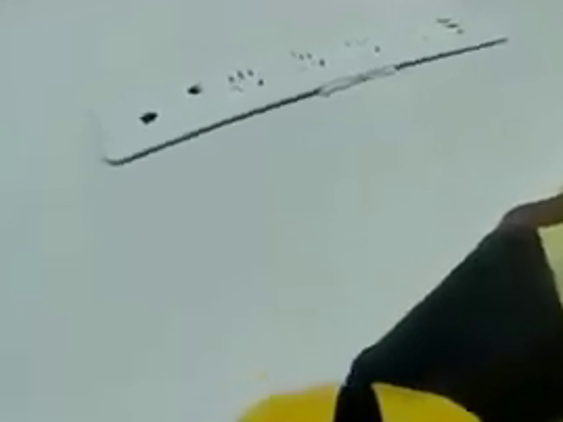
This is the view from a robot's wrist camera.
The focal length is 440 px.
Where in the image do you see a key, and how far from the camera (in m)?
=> can't see any key
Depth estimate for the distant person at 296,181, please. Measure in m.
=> not found
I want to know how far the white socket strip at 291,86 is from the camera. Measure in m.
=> 0.252
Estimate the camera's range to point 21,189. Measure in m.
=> 0.215
